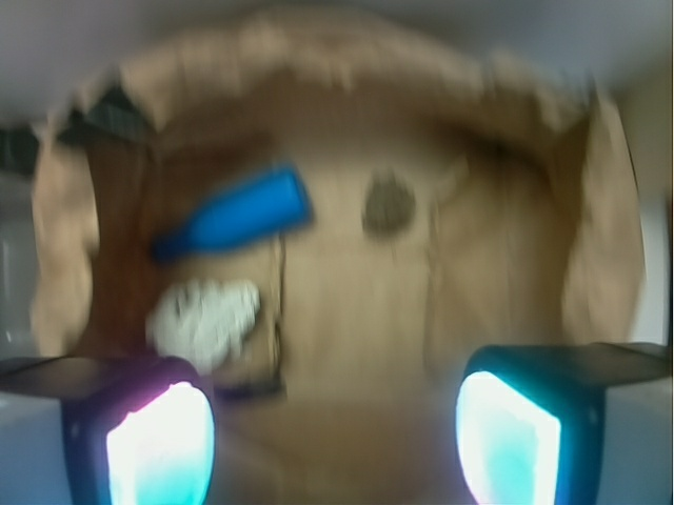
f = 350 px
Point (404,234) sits 0.236m from the camera.
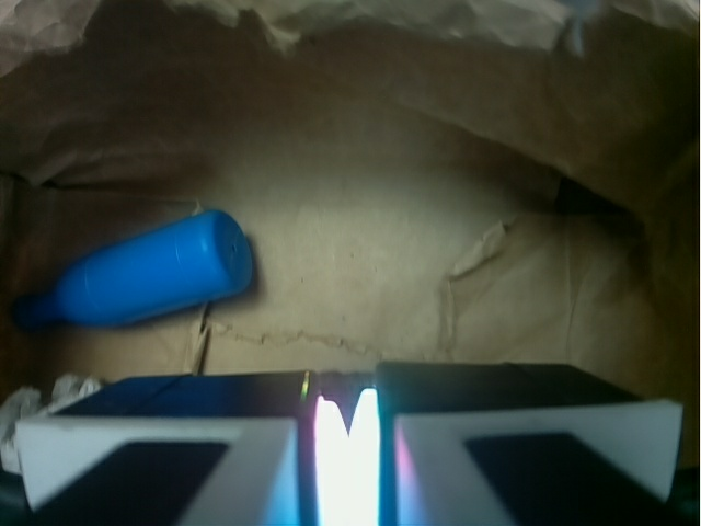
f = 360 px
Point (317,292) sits 0.157m from the camera.
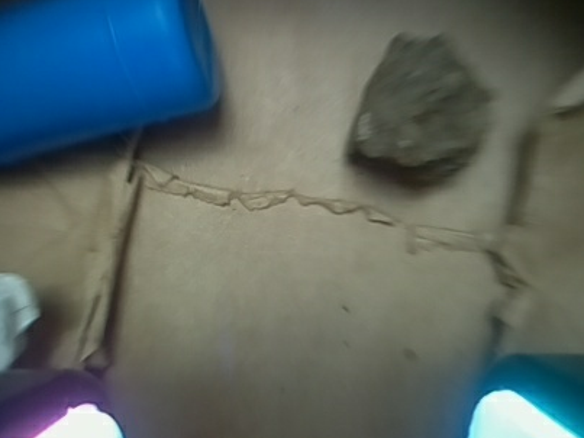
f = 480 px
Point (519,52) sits 0.131m from the camera.
